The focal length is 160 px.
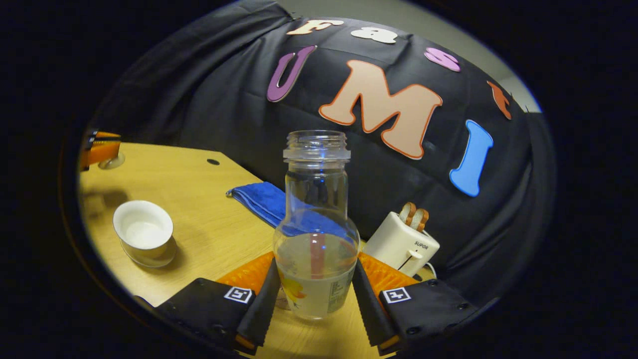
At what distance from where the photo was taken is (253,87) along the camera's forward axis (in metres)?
0.585

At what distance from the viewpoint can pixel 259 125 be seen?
0.595 meters

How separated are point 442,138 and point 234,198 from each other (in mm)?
676

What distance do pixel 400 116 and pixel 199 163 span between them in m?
0.757

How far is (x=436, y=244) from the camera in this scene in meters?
0.233

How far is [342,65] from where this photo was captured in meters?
0.448

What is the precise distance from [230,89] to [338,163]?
2.991ft

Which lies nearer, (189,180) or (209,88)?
(189,180)

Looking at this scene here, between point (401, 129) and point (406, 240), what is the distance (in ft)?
1.207

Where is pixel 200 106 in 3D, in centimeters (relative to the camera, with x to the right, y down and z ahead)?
(-67.3, -49.3, 59.7)

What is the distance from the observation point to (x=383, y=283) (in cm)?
8.2

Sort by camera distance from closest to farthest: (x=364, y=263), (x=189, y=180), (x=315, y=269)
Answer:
(x=315, y=269), (x=364, y=263), (x=189, y=180)

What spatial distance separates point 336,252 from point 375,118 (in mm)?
483

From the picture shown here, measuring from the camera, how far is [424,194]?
0.427 meters

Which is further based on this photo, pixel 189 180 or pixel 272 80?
pixel 272 80

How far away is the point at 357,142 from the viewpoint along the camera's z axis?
0.476 m

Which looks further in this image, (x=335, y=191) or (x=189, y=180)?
(x=189, y=180)

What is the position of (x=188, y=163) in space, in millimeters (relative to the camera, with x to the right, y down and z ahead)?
(-498, -88, 447)

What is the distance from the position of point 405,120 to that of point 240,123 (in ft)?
2.261

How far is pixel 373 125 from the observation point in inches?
17.75

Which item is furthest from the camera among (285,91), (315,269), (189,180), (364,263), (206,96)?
(206,96)

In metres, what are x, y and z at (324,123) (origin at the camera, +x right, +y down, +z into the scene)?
(0.015, -0.228, 0.503)

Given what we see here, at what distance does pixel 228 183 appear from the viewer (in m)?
0.474
